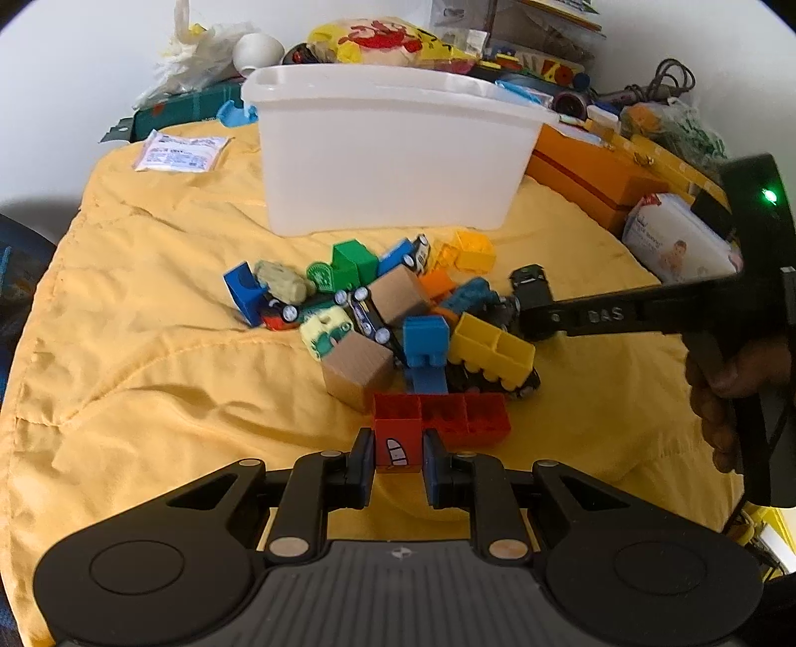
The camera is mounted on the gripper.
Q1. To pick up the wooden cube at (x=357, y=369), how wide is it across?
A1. 0.037 meters

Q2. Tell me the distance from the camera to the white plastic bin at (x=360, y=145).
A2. 0.258 meters

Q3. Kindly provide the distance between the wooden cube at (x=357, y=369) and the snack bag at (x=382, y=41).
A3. 0.556 meters

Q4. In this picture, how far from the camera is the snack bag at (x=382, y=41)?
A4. 0.434 meters

